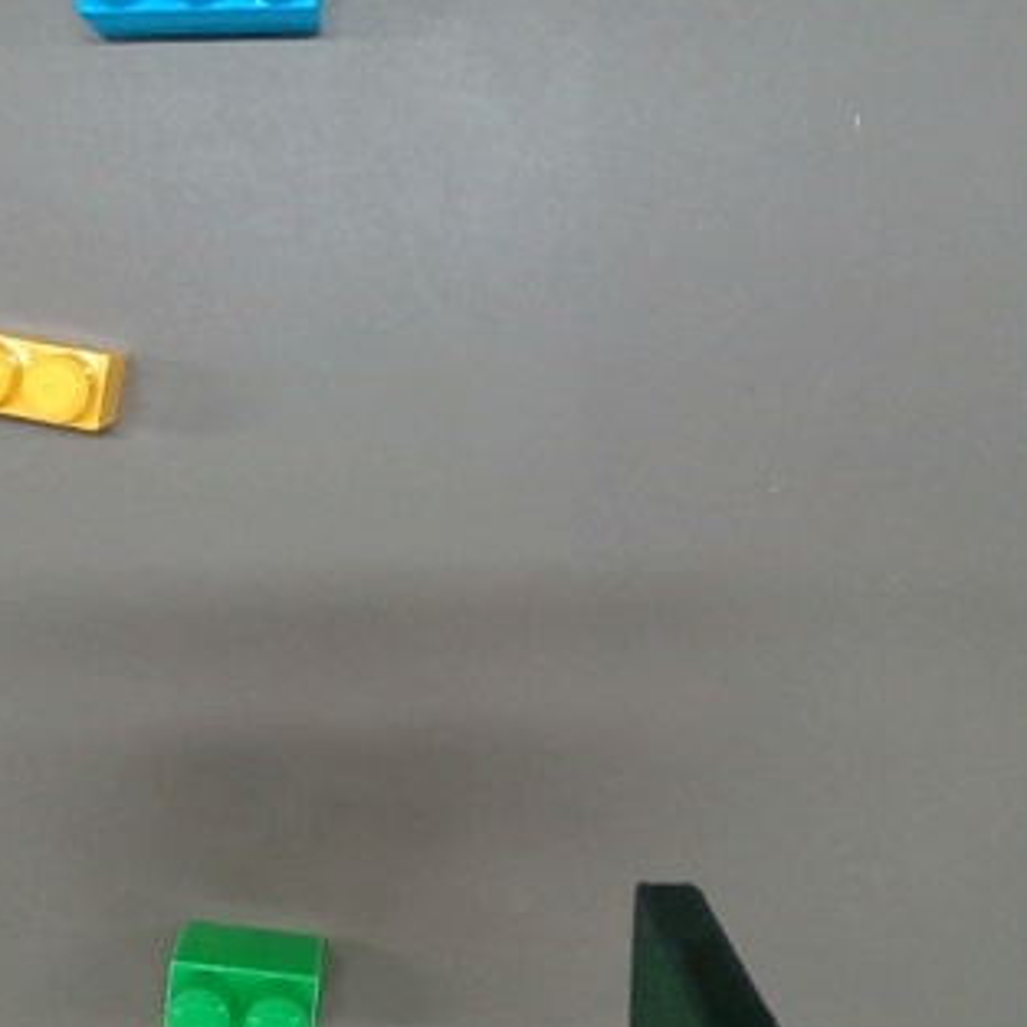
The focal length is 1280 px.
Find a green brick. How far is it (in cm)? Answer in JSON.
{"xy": [244, 985], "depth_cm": 52.6}
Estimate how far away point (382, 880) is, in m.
0.56
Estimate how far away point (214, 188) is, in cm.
53.8
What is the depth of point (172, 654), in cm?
55.3
